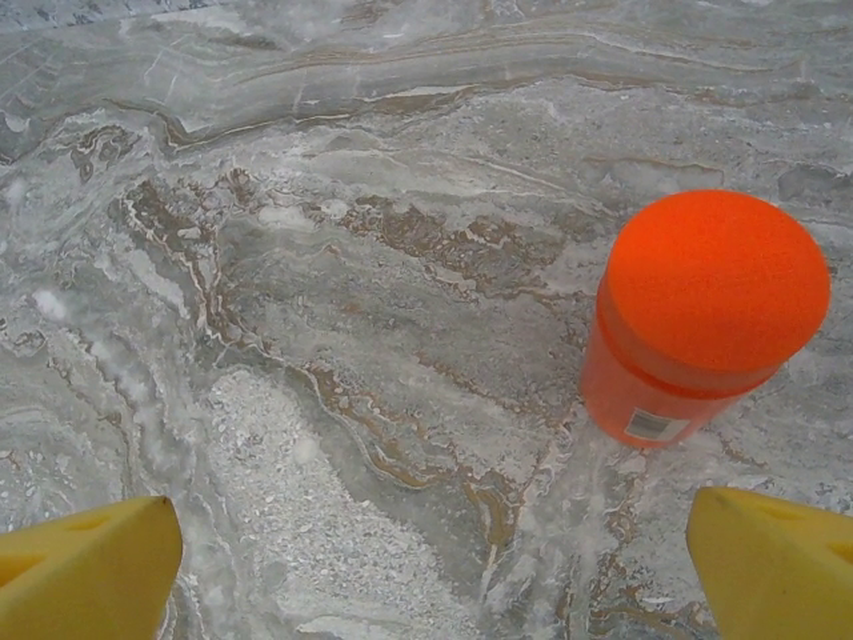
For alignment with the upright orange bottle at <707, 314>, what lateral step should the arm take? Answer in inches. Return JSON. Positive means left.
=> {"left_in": -2.6}
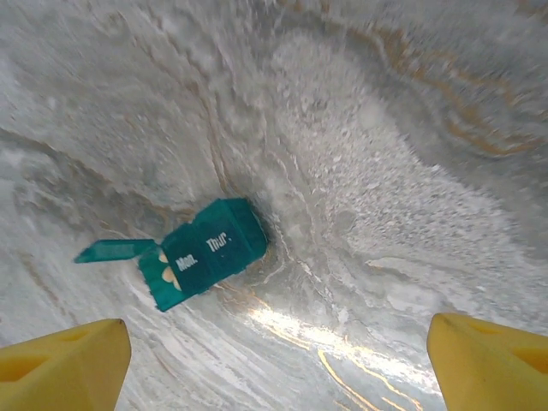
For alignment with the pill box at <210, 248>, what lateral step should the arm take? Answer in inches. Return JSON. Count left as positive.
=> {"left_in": 1.5}
